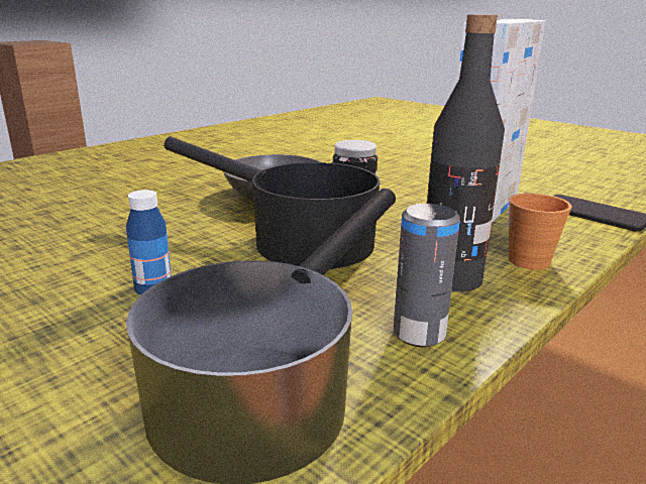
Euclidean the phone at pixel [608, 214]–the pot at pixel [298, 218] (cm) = 52.3
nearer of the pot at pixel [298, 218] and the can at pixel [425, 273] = can
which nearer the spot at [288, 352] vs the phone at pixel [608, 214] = spot at [288, 352]
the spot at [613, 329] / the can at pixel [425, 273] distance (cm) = 210.6
